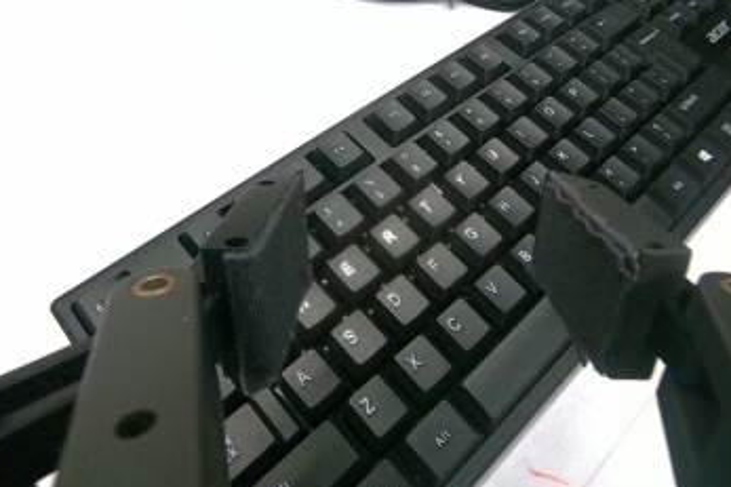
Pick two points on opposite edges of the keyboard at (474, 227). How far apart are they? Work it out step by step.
Physical size: about 13.1 cm
Edges: (389, 92), (567, 376)
Apparent size = sqrt((567 - 389)^2 + (376 - 92)^2) = 335 px
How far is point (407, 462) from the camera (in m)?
0.132
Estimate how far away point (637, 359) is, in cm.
8.2
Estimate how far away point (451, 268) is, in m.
0.157
